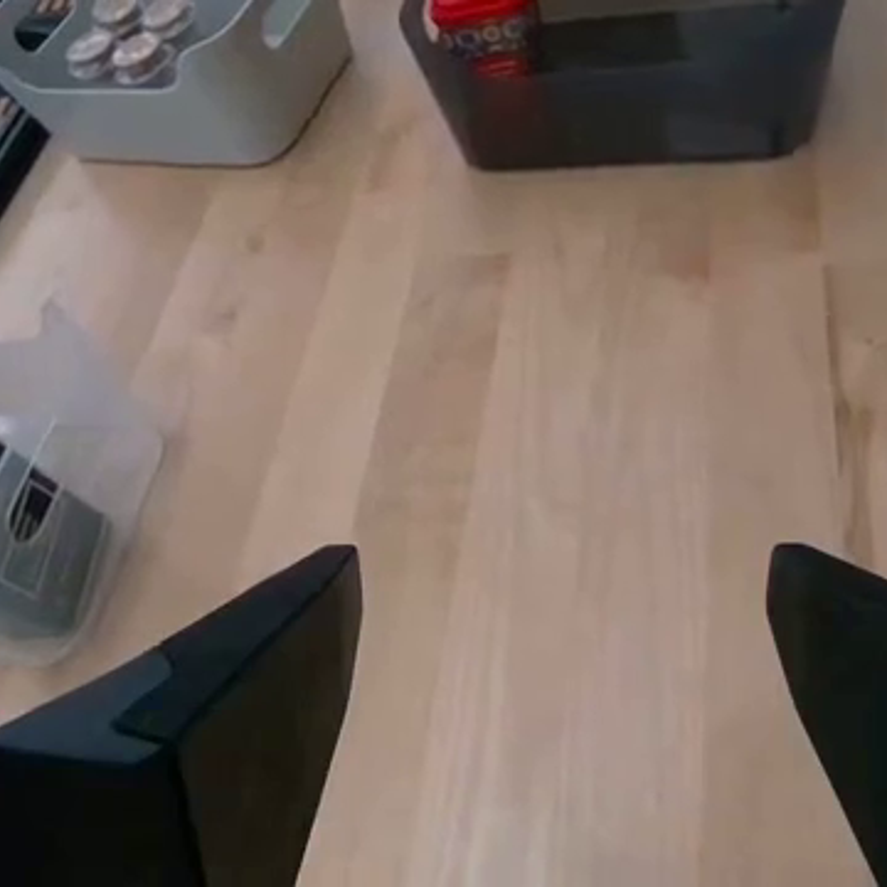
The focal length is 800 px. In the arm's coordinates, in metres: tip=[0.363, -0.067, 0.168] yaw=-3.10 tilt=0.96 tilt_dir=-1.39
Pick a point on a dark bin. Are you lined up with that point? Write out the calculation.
Dark bin: at (688, 85)
Going straight down, the gripper lands at: (628, 816)
Error right in the image ≈ 0.061 m
Error up in the image ≈ 0.294 m
Image right, in the arm's axes = (cos(yaw), sin(yaw)) = (cos(-3.10), sin(-3.10)) = (-0.999, -0.042)
Image up, in the arm's axes = (-sin(yaw), cos(yaw)) = (0.042, -0.999)
Move = error right × image right + error up × image up = 0.061 × (-0.999, -0.042) + 0.294 × (0.042, -0.999) = (-0.049, -0.296) m
New position = tip + move = (0.363, -0.067) + (-0.049, -0.296) = (0.314, -0.363) m
Distance to move = √((-0.049)² + (-0.296)²) = 0.300 m
Lined up (within 0.02 m)? 0.300 ≥ 0.02, so no
